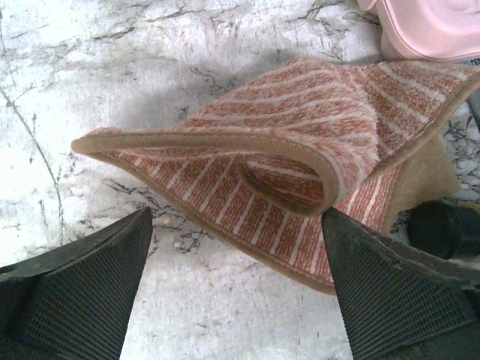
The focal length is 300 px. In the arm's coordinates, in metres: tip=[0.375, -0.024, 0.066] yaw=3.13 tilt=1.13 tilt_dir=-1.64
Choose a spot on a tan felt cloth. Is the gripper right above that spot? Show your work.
Tan felt cloth: at (271, 165)
Where the gripper would land: (224, 226)
Offset right in the picture: about 0.027 m
Offset up in the picture: about 0.036 m
Picture right, in the arm's axes = (cos(yaw), sin(yaw)) = (cos(3.13), sin(3.13)) = (-1.000, 0.012)
Picture up, in the arm's axes = (-sin(yaw), cos(yaw)) = (-0.012, -1.000)
Move = offset right * picture right + offset up * picture up = 0.027 * (-1.000, 0.012) + 0.036 * (-0.012, -1.000) = (-0.027, -0.036) m
Goal = tip + move = (0.375, -0.024) + (-0.027, -0.036) = (0.348, -0.060) m
Length of the move = sqrt((-0.027)^2 + (-0.036)^2) = 0.045 m
Lined up (within 0.02 m)? 0.045 >= 0.02, so no
